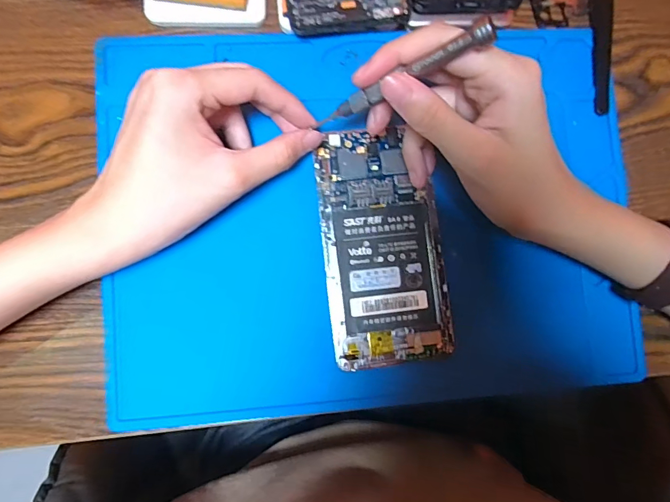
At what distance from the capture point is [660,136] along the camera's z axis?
264mm

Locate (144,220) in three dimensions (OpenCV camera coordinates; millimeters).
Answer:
(-90, -15, 199)

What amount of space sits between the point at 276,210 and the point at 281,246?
0.022 metres

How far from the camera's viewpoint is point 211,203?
0.208 metres

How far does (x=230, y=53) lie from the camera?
0.257 m

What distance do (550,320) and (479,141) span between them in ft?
0.432

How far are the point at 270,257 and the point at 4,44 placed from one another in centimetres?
20.0

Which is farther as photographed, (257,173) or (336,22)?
(336,22)

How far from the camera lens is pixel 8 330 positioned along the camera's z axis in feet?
0.776

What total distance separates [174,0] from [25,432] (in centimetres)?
26.3

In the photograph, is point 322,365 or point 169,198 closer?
point 169,198

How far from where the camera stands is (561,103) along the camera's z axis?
10.38 inches

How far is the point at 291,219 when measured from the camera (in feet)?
0.810

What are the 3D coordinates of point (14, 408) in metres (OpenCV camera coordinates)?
(-0.179, 0.088, 0.234)

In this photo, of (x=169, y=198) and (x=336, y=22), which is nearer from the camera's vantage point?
(x=169, y=198)

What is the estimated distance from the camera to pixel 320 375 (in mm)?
238

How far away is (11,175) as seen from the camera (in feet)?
0.804

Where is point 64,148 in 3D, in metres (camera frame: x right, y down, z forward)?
(-0.158, -0.060, 0.247)

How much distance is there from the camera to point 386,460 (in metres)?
0.354

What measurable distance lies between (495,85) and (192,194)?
0.490ft

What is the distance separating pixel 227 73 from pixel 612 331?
10.50 inches
